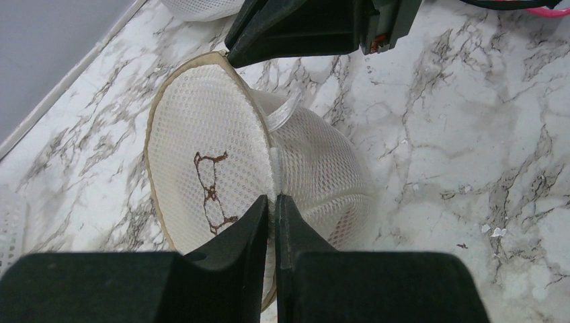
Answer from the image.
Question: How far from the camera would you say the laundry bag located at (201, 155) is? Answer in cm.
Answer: roughly 18.4 centimeters

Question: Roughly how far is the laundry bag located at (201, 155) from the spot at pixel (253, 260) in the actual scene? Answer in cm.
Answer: roughly 12.7 centimeters

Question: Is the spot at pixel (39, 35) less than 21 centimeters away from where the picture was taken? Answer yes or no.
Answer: no

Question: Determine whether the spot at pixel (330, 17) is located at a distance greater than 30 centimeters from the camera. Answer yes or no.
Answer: no

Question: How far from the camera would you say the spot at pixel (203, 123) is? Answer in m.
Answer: roughly 0.181 meters

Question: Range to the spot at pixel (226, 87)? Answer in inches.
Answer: roughly 6.6 inches

